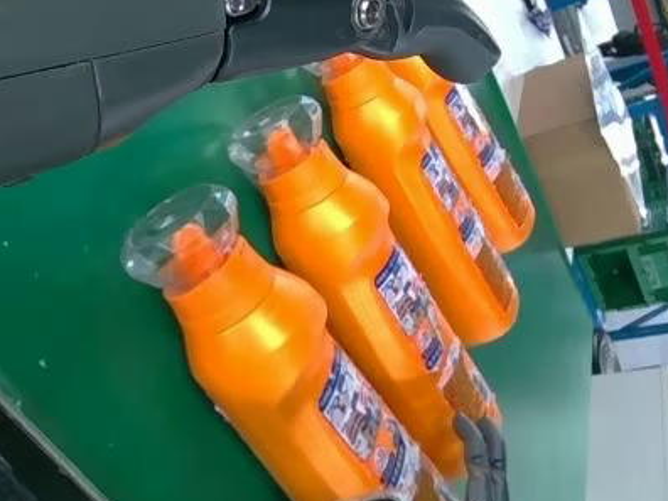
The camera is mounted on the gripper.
Is the spot at pixel [409, 409] farther from the camera than the caps at pixel [174, 237]? (Y/N) Answer: Y
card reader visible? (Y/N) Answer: N
The spot at pixel [290, 442] from the spot at pixel [285, 424], distance, in m? Answer: 0.013
Depth estimate for the spot at pixel [167, 253], please. Give it in m. Answer: 0.342
